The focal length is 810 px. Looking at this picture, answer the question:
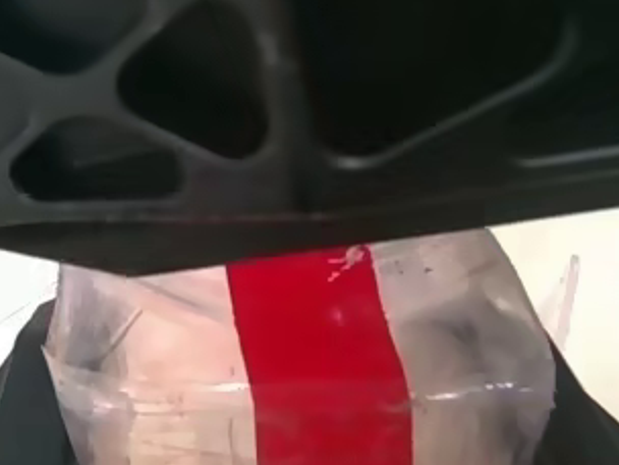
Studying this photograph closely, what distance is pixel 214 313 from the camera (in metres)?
0.062

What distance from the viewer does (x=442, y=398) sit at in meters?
0.060

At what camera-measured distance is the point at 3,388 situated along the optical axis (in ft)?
0.221

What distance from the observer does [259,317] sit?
61mm

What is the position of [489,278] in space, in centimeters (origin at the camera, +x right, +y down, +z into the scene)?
(1.4, 0.4, 6.7)

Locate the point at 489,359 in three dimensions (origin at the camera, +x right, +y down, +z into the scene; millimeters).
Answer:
(13, 10, 63)

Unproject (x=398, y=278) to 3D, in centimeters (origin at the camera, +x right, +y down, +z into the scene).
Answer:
(0.7, 0.4, 6.3)

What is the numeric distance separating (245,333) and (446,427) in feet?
0.053

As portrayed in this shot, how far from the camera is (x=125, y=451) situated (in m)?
0.061

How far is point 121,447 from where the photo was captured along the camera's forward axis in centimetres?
6.1

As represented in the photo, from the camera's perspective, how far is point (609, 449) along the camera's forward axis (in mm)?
67

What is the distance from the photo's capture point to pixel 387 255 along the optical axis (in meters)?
0.063

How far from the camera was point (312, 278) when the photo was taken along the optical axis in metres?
0.062
